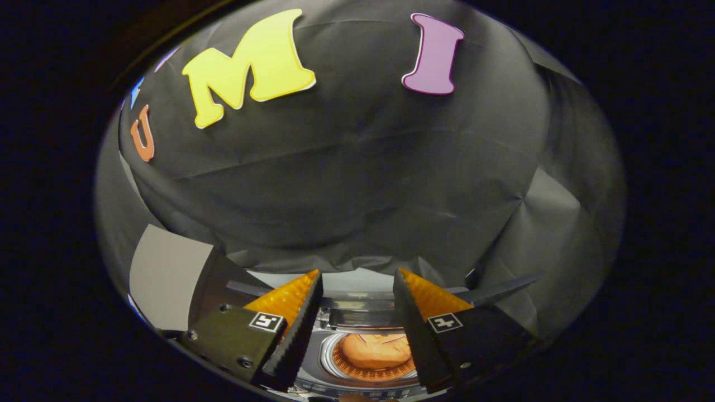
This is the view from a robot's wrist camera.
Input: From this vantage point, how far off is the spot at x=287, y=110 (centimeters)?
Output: It's roughly 32.2 cm from the lens.
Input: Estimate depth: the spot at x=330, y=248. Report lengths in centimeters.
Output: The camera is 89.5 cm from the spot at x=330, y=248.
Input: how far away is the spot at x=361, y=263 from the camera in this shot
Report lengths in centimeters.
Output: Somewhere near 100.4 cm.
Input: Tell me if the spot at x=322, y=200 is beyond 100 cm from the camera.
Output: no
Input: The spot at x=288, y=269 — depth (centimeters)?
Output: Roughly 96.3 cm from the viewpoint.
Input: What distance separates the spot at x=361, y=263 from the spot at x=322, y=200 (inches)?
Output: Somewhere around 23.0 in.
